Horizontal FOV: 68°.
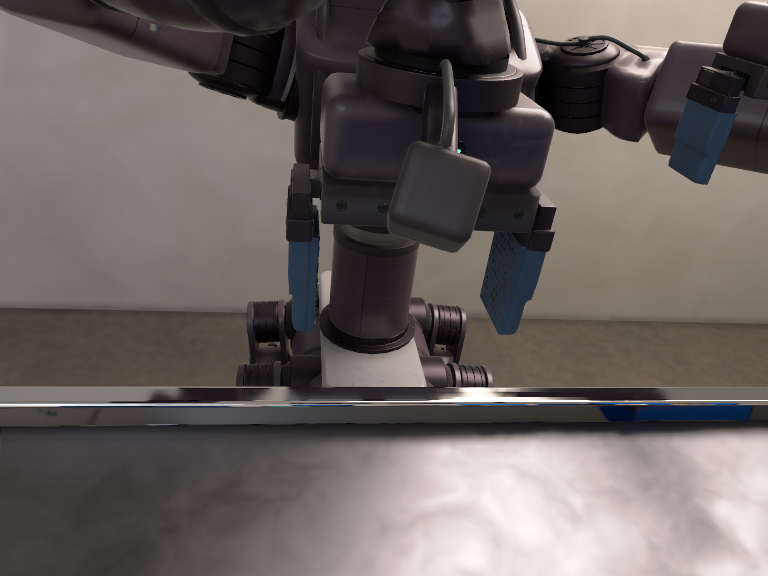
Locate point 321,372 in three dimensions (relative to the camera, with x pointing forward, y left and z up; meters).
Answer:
(1.077, 0.118, -0.160)

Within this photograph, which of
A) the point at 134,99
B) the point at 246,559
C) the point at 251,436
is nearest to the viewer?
the point at 246,559

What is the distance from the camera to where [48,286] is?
6.664ft

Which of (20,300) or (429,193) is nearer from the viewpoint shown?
(429,193)

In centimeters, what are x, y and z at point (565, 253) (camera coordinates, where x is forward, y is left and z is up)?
(221.5, -70.7, 13.4)

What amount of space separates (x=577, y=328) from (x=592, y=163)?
68.8cm

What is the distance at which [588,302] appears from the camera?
7.729 feet

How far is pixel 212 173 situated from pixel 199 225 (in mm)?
200

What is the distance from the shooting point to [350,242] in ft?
3.255

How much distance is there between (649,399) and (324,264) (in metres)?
1.604

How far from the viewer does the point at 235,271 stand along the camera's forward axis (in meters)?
2.087

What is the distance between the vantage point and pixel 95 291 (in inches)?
81.24

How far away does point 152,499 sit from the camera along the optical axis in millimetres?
474

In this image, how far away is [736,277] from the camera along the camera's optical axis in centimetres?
237.8

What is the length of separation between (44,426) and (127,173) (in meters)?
1.513

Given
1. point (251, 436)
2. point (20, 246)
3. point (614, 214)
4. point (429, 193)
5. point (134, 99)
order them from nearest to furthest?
point (429, 193)
point (251, 436)
point (134, 99)
point (20, 246)
point (614, 214)

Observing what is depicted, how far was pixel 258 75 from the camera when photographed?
2.281 ft

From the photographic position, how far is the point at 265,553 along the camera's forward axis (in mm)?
444

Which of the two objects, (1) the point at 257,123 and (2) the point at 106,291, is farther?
(2) the point at 106,291

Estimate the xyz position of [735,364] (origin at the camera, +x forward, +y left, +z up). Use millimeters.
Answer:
(2238, -1383, -301)

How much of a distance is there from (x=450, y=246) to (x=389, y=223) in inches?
0.74

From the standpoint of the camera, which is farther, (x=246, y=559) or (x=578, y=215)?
(x=578, y=215)

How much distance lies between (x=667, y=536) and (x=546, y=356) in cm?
169.5
